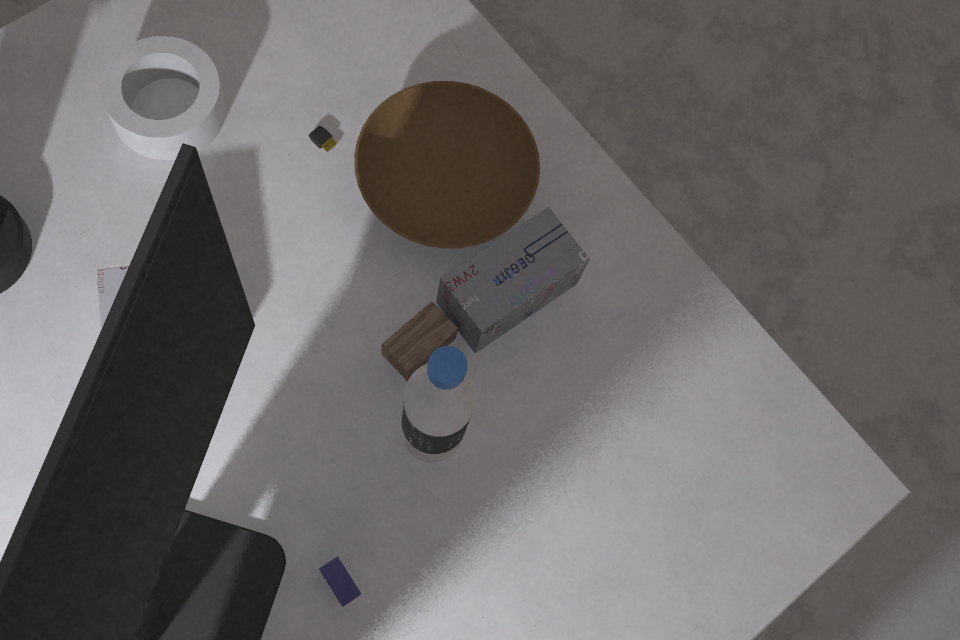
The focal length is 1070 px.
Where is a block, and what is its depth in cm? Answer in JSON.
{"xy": [418, 340], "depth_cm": 101.6}
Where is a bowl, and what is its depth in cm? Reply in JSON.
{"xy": [447, 164], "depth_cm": 111.3}
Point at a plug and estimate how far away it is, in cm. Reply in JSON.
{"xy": [322, 138], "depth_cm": 110.3}
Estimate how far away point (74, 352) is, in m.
1.017
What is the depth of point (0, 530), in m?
0.960
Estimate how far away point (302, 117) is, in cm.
111.9
